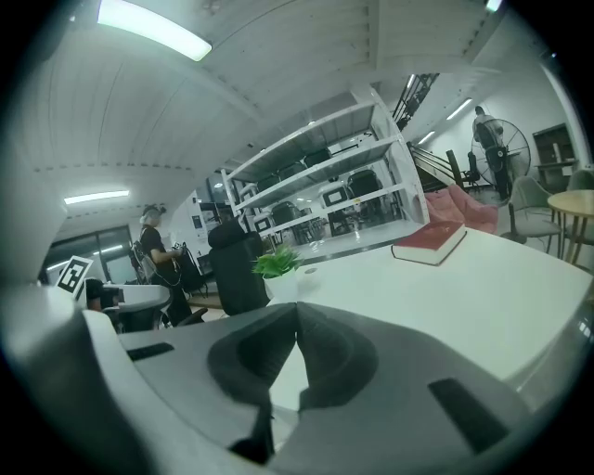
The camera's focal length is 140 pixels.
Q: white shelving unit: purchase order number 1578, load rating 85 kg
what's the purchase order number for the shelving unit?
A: the shelving unit's purchase order number is 1578.
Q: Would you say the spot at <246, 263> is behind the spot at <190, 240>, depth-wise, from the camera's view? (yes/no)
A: No.
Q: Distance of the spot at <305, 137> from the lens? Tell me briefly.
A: Approximately 1.34 m.
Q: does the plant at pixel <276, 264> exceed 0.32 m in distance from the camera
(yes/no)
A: Yes.
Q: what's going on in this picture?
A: a fisheye view past a dark gripper shows a white table with a small potted plant and a book, with shelves, chairs and a couple of people in the room behind.
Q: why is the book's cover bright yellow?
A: it's not yellow, it's red
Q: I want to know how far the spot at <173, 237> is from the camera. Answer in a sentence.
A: Its depth is about 3.41 m.
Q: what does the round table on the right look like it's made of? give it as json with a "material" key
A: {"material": "wood"}
